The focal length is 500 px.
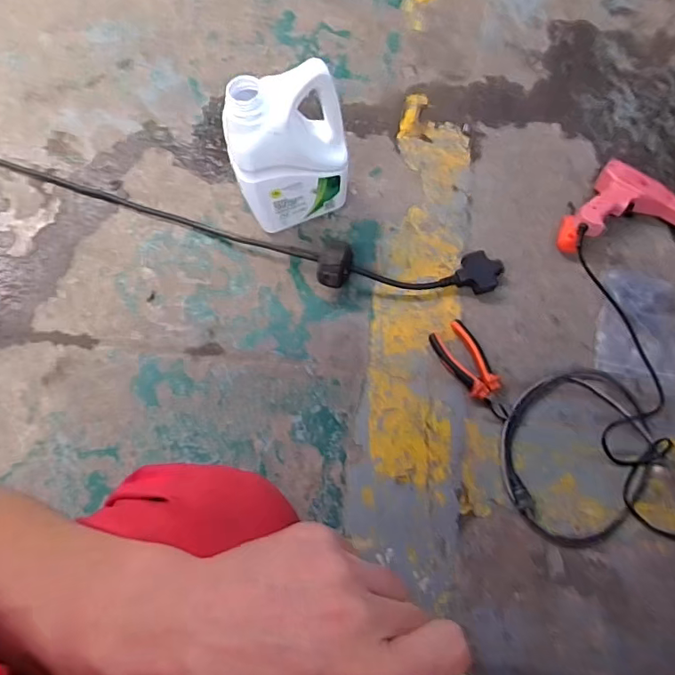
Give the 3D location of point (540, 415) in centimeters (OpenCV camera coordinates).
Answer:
(28.3, 10.9, 69.3)

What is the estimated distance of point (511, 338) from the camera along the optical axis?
750mm

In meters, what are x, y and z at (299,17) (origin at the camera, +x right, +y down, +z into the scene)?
(-0.073, -0.623, 0.980)

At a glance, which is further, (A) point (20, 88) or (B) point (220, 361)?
(A) point (20, 88)

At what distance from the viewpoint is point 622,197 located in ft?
2.511

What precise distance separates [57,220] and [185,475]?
688 mm

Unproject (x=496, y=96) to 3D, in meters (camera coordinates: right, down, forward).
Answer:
(0.288, -0.435, 0.898)

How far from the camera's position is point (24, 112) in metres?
0.908

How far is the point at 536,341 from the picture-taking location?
751 mm

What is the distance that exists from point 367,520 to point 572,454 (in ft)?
0.958

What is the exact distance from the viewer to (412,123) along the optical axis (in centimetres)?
88.5

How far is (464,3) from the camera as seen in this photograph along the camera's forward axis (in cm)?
98.1

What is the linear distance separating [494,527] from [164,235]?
65.9cm

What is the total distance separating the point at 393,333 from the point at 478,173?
12.73 inches

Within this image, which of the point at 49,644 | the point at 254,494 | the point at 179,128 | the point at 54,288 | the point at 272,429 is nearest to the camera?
the point at 49,644

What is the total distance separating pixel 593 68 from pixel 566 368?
59.6 cm

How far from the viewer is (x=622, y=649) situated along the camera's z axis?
606 mm

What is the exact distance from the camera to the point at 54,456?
0.712 m

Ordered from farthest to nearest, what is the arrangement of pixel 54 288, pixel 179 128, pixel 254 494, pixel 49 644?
pixel 179 128 > pixel 54 288 > pixel 254 494 > pixel 49 644

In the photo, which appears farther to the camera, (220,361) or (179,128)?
(179,128)

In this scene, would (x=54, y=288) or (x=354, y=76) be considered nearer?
(x=54, y=288)

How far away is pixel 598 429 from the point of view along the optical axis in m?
0.677

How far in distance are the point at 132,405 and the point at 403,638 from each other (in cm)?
60.7
